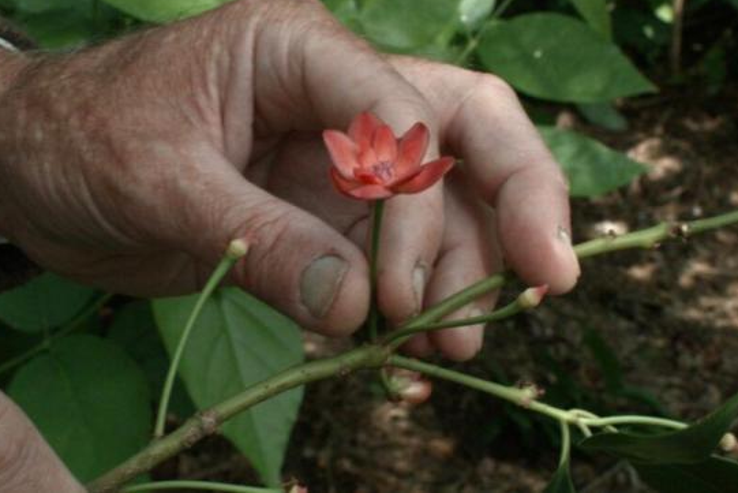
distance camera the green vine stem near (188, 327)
49.4 centimeters
